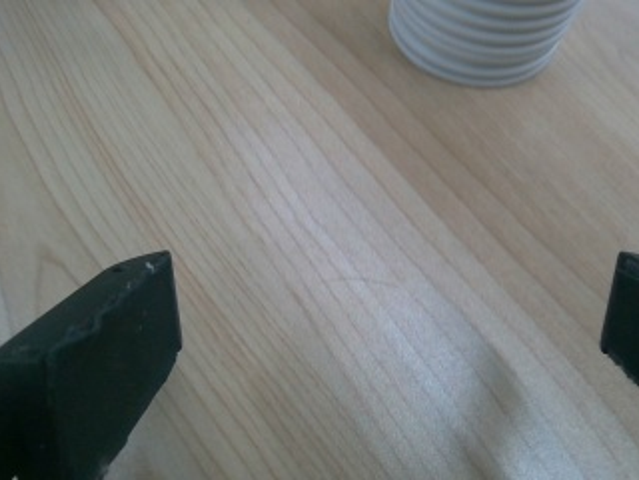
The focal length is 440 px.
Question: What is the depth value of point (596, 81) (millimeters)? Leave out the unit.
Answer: 172

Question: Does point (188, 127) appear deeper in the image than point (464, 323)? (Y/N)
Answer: Y

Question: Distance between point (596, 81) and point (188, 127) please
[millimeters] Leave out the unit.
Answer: 165

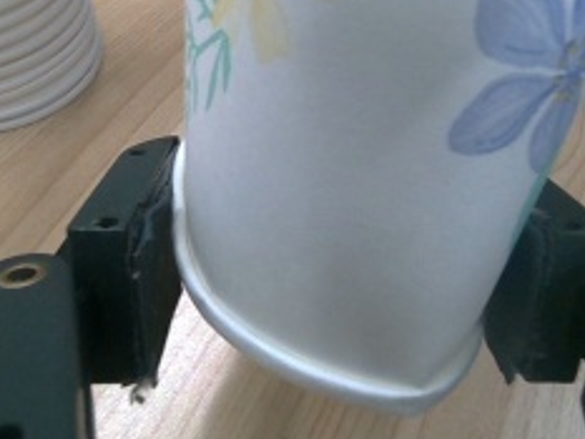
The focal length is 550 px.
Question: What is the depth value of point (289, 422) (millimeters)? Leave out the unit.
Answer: 132

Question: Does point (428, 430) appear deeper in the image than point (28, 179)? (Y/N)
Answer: N

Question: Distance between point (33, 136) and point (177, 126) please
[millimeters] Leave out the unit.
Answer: 47

